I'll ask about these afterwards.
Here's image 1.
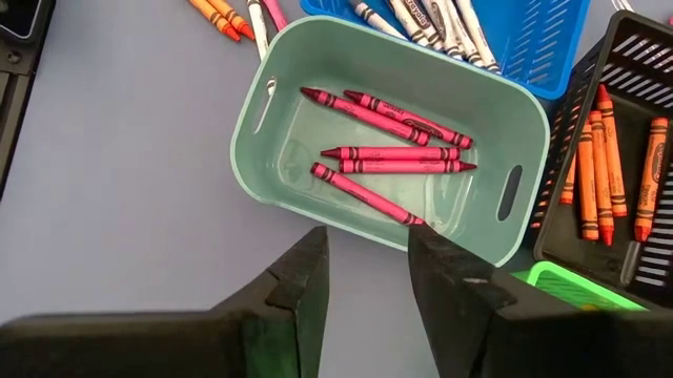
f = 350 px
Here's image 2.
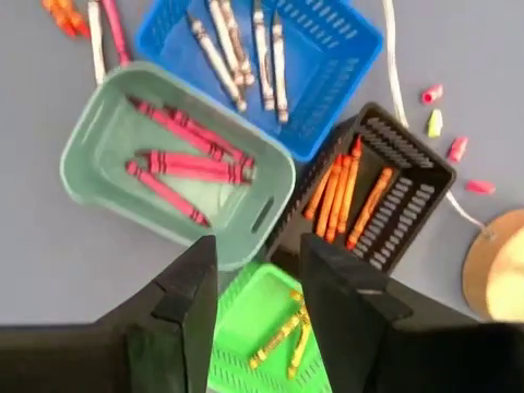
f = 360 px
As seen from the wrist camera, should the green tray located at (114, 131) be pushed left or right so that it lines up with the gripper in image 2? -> right
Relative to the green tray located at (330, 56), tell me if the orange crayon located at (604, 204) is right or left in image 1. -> right
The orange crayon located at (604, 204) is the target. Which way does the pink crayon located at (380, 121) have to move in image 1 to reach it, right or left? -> right
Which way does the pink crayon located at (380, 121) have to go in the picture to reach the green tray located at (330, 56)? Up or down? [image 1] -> up
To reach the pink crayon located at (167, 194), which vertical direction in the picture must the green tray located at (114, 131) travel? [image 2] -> down
